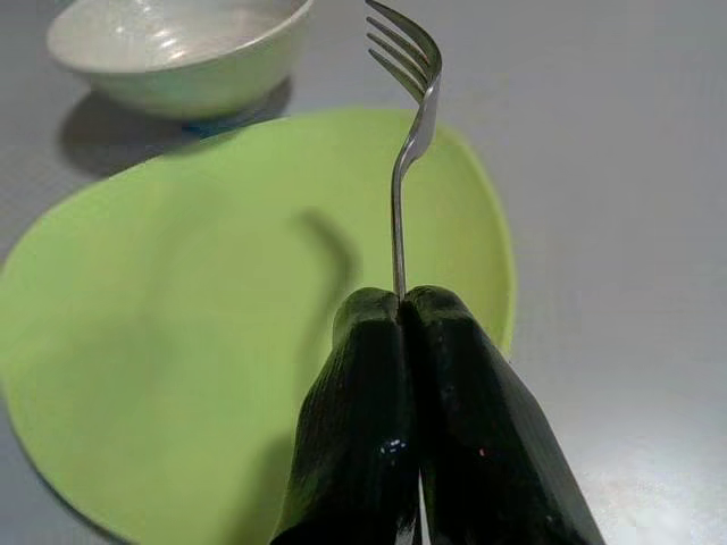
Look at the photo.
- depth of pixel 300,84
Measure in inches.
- 10.9 inches
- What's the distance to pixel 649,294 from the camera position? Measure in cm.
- 16.7 centimetres
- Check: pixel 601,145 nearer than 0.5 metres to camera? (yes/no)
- yes
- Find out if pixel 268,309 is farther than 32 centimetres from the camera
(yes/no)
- no
